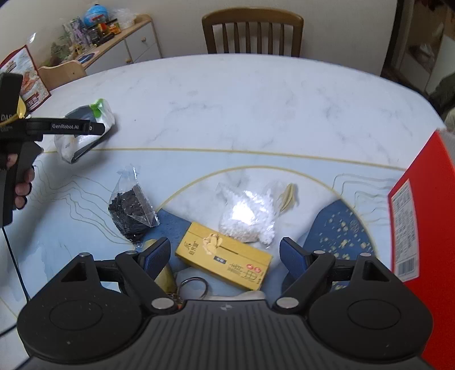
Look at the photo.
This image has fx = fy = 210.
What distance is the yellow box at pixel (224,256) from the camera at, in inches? 6.1
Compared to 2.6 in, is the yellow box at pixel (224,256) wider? No
